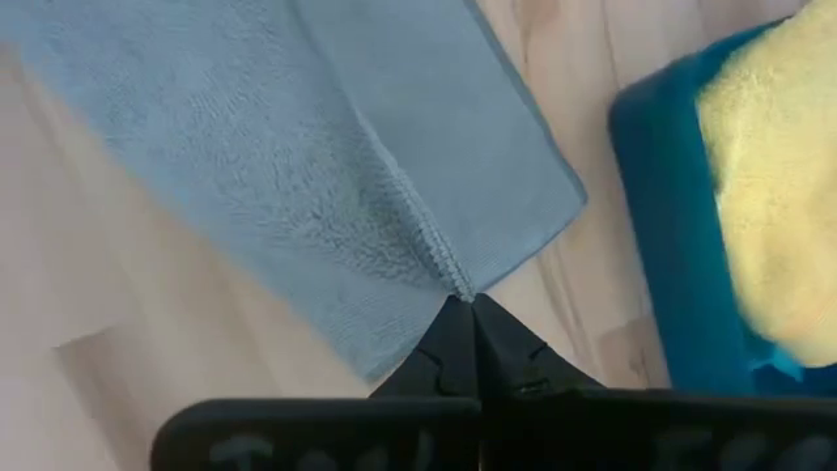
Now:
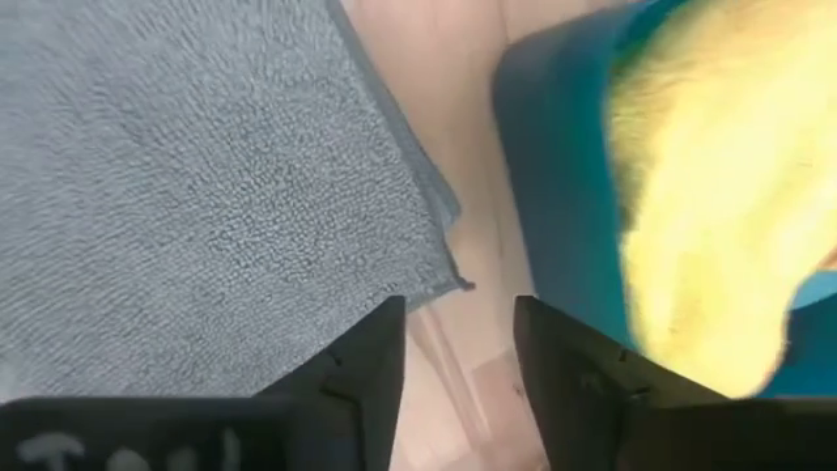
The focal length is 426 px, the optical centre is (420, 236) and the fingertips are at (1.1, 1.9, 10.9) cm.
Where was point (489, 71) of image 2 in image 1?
[607, 105]
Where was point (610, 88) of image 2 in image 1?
[697, 95]
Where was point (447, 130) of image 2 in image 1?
[579, 141]
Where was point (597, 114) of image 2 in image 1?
[692, 118]
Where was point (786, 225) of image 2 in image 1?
out of view
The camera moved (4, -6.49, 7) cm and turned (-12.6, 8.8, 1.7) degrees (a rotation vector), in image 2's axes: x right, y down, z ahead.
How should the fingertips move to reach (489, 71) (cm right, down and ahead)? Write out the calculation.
In image 1: (607, 105)
Lens distortion: small
With the camera's turn undone = (607, 105) rotated by (12.6, -8.8, -1.7) degrees = (542, -1)
Disparity in y = -1 − 71 = -72 px
Pixels from centre = -1 − 236 = -237 px
Depth = (focal length × move down − pixels from centre × move ahead) ÷ disparity = (426 × (-6.49) − (-237) × 7) ÷ (-72) = (-2764.74 − (-1659)) ÷ (-72) = -1105.74 ÷ (-72) = 15.4 cm
Right of the camera = (x − centre x) × depth ÷ focal length = (489 − 420) × 15.4 ÷ 426 = 2.5 cm
Down from the camera = (y − centre y) × depth ÷ focal length = (71 − 236) × 15.4 ÷ 426 = -6.0 cm
Offset = (right, down, depth) − fingertips = (2.5, -6.0, 15.4) − (1.1, 1.9, 10.9) = (1.4, -7.9, 4.5) cm
If I closed now, would that point be between the fingertips? no
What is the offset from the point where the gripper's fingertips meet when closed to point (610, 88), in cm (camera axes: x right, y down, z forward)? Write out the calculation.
In image 1: (697, 95)
Lens distortion: small
With the camera's turn undone = (697, 95) rotated by (12.6, -8.8, -1.7) degrees = (628, -9)
Disparity in y = -9 − 88 = -97 px
Pixels from centre = -9 − 236 = -245 px
Depth = (focal length × move down − pixels from centre × move ahead) ÷ disparity = (426 × (-6.49) − (-245) × 7) ÷ (-97) = (-2764.74 − (-1715)) ÷ (-97) = -1049.74 ÷ (-97) = 10.8 cm
Right of the camera = (x − centre x) × depth ÷ focal length = (610 − 420) × 10.8 ÷ 426 = 4.8 cm
Down from the camera = (y − centre y) × depth ÷ focal length = (88 − 236) × 10.8 ÷ 426 = -3.8 cm
Offset = (right, down, depth) − fingertips = (4.8, -3.8, 10.8) − (1.1, 1.9, 10.9) = (3.7, -5.7, -0.1) cm
If I closed now, would that point be between the fingertips? no
